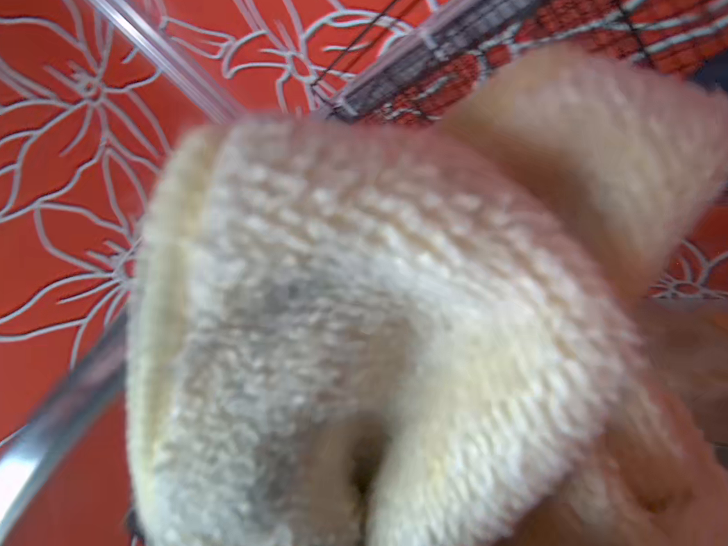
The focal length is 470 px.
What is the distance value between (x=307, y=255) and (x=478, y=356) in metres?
0.025

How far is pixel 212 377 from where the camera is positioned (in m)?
0.061

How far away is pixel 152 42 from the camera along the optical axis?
748mm

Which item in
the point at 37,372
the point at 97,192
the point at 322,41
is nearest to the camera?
the point at 322,41

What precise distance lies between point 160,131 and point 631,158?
0.813 meters

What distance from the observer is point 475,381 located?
60 mm

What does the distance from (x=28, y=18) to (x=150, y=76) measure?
0.528 feet

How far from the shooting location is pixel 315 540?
2.70 inches

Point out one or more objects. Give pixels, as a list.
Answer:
- cloth (363, 371)

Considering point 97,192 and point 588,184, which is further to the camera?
point 97,192

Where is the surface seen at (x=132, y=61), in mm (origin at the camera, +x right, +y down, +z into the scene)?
(-359, -302, 750)

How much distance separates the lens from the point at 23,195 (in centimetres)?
66.4

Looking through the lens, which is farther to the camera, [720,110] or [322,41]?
[322,41]

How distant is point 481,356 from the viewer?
0.059 m

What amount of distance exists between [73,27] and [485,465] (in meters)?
0.862

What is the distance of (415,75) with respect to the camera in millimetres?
478

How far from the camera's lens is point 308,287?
0.191 feet

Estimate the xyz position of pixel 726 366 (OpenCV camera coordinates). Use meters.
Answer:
(0.366, 0.089, 0.463)
